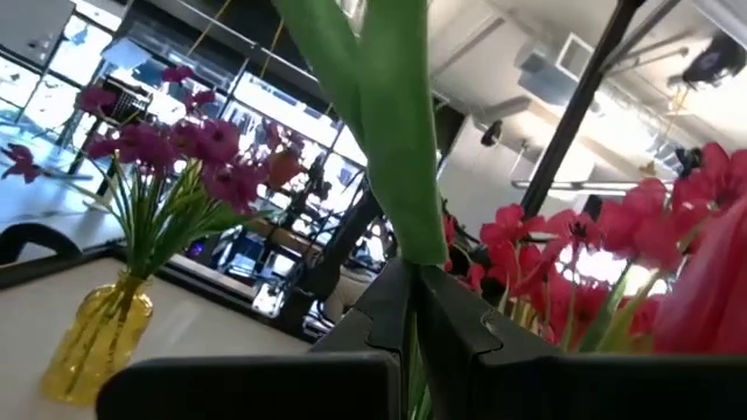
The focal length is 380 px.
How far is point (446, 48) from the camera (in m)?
2.678
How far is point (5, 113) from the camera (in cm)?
293.7
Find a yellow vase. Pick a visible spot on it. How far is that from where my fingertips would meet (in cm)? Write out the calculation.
Where the fingertips would meet: pixel (412, 279), depth ~ 11.0 cm
Yellow vase: pixel (99, 342), depth ~ 34.7 cm
Ahead = object depth - fingertip depth = 34.7 - 11.0 = 23.7 cm
Right of the fingertips ~ -26.8 cm
Down from the fingertips ~ 10.1 cm
Total distance = sqrt(ahead**2 + right**2 + down**2) = sqrt(23.7**2 + (-26.8)**2 + 10.1**2) = 37.2 cm
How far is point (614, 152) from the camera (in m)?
2.468
